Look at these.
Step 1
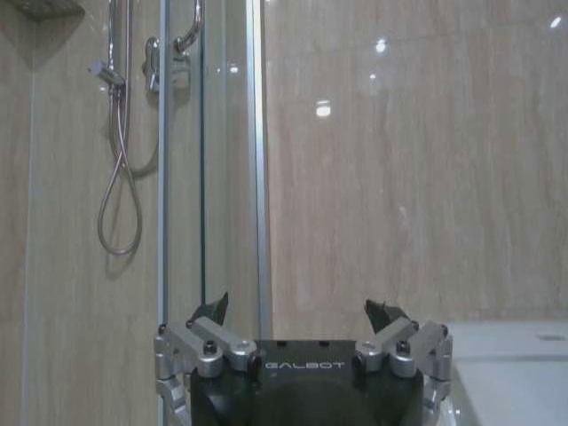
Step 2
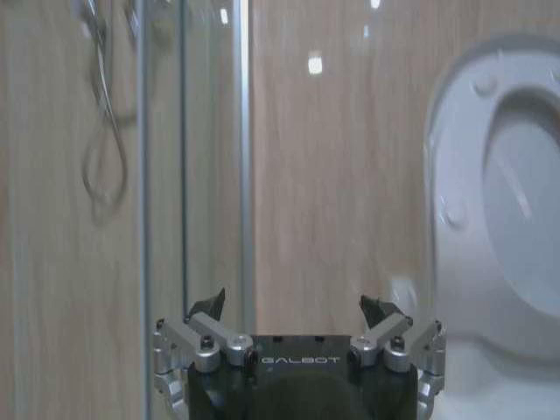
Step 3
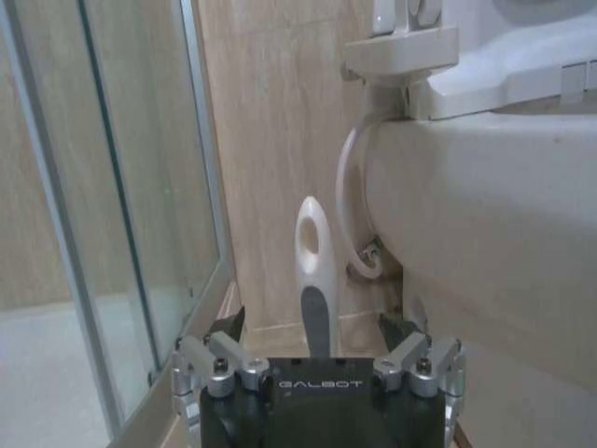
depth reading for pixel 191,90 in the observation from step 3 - 681mm
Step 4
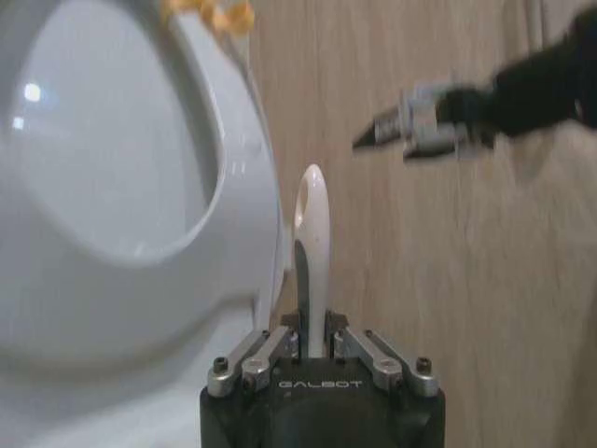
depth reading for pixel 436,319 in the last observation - 674mm
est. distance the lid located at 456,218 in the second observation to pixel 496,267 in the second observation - 84mm
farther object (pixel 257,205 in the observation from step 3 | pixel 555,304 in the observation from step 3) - Pixel 257,205 in the observation from step 3
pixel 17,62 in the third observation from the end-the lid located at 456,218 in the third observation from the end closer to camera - The lid located at 456,218 in the third observation from the end
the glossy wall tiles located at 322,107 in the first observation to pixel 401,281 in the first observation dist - 459mm
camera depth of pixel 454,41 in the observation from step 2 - 824mm
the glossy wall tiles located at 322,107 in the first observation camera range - 912mm
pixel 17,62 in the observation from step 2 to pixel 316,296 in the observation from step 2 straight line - 1165mm
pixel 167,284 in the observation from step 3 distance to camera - 549mm
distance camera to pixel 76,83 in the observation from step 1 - 1025mm
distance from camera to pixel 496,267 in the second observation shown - 464mm
